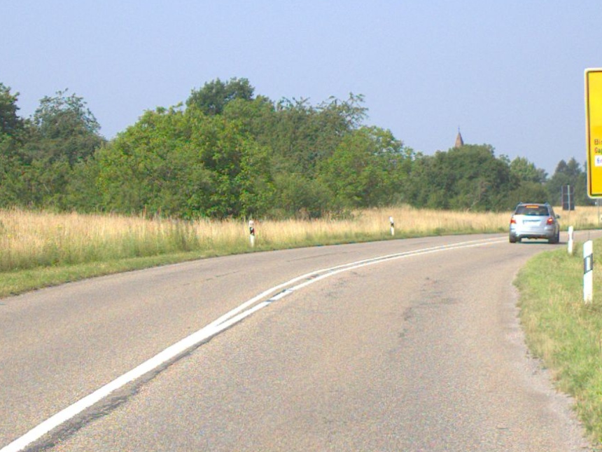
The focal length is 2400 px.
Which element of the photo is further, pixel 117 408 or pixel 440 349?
pixel 440 349

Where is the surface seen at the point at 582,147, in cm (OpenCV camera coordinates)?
(750, -207, 6401)

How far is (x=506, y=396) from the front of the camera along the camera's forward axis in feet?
66.3

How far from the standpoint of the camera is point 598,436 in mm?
16809

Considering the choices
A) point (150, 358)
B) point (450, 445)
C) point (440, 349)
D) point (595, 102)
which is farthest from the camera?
point (595, 102)

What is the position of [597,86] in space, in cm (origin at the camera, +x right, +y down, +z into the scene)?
(789, -368, 6398)

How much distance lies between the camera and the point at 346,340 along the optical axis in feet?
91.4

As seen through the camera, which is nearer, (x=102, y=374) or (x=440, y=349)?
(x=102, y=374)

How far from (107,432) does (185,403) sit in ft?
7.77

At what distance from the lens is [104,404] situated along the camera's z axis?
731 inches

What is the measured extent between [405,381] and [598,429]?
199 inches

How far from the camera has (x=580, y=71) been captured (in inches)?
2519

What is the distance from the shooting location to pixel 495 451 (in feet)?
52.7

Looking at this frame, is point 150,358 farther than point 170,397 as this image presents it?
Yes

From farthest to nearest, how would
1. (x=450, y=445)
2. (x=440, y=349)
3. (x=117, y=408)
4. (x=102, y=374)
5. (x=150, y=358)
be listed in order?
(x=440, y=349)
(x=150, y=358)
(x=102, y=374)
(x=117, y=408)
(x=450, y=445)

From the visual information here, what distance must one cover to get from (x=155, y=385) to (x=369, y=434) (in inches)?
162

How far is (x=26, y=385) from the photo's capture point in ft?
67.6

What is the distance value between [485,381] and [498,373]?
1.01 m

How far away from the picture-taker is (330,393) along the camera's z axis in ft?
66.4

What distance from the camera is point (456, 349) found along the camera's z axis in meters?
27.0

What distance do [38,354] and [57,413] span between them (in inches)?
267

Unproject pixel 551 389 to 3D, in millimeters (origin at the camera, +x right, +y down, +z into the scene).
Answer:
(2213, 1427, 21162)

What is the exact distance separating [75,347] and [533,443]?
393 inches
